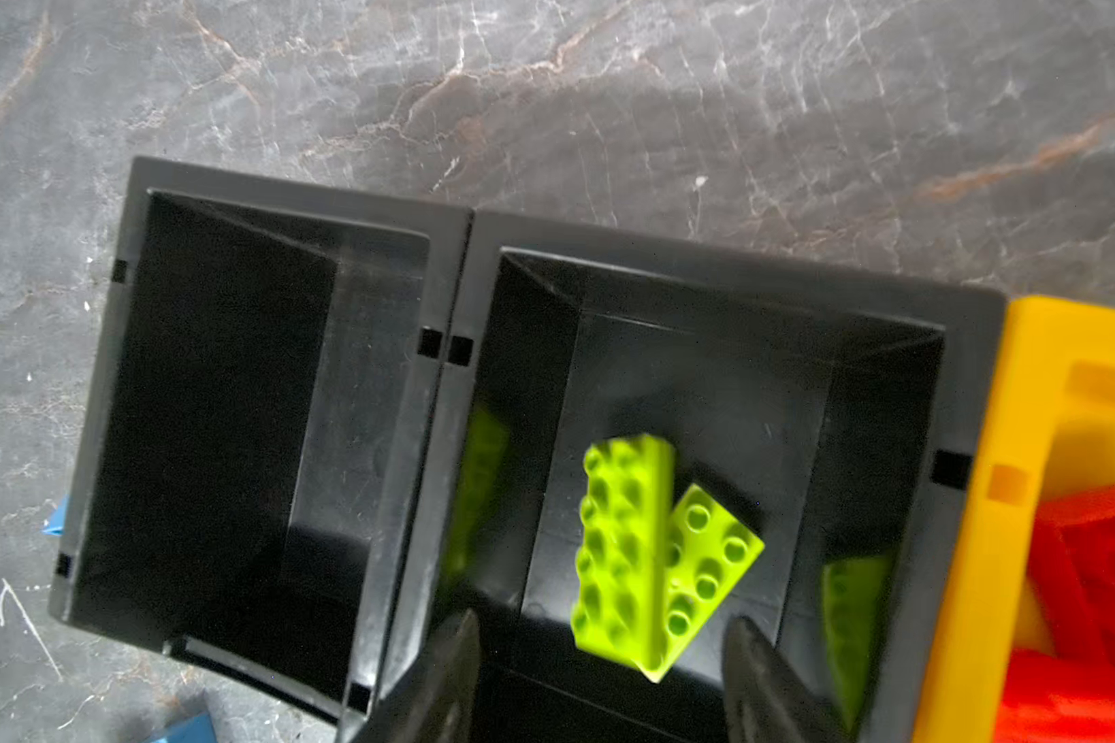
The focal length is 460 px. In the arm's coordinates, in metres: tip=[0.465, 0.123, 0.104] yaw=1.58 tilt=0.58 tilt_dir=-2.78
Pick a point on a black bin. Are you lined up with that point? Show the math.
Black bin: at (719, 262)
Where the gripper would land: (636, 554)
Gap right in the image ~ 0.027 m
Gap up in the image ~ 0.075 m
Image right, in the arm's axes = (cos(yaw), sin(yaw)) = (cos(1.58), sin(1.58)) = (-0.009, 1.000)
Image up, in the arm's axes = (-sin(yaw), cos(yaw)) = (-1.000, -0.009)
Move = gap right * image right + gap up * image up = 0.027 * (-0.009, 1.000) + 0.075 * (-1.000, -0.009) = (-0.075, 0.026) m
Goal = tip + move = (0.465, 0.123) + (-0.075, 0.026) = (0.390, 0.149) m
Distance to move = sqrt((-0.075)**2 + 0.026**2) = 0.079 m
Lined up (within 0.02 m)? 0.079 >= 0.02, so no
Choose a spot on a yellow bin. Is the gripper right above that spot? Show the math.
Yellow bin: at (994, 603)
Where the gripper would land: (636, 554)
Gap right in the image ~ 0.077 m
Gap up in the image ~ 0.008 m (measured in the arm's xy plane; from this camera angle, the point appears below the landing spot)
Image right, in the arm's axes = (cos(yaw), sin(yaw)) = (cos(1.58), sin(1.58)) = (-0.009, 1.000)
Image up, in the arm's axes = (-sin(yaw), cos(yaw)) = (-1.000, -0.009)
Move = gap right * image right + gap up * image up = 0.077 * (-0.009, 1.000) + 0.008 * (-1.000, -0.009) = (-0.009, 0.077) m
Goal = tip + move = (0.465, 0.123) + (-0.009, 0.077) = (0.456, 0.200) m
Distance to move = sqrt((-0.009)**2 + 0.077**2) = 0.078 m
Lined up (within 0.02 m)? 0.078 >= 0.02, so no
